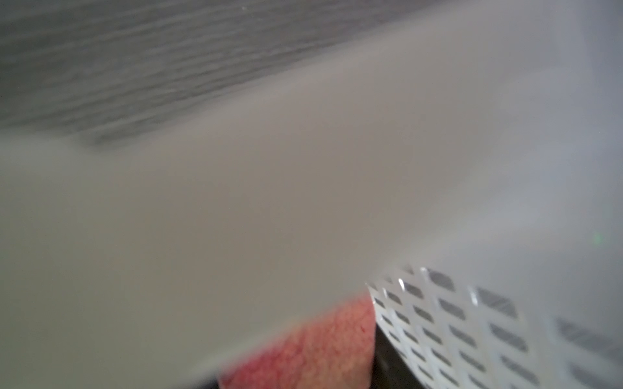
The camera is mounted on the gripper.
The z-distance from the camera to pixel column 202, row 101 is 98 mm.
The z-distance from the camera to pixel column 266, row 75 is 100 mm.
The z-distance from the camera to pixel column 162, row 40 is 91 mm.
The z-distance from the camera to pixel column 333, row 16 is 101 mm.
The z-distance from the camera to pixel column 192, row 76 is 95 mm.
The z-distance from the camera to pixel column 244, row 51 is 97 mm.
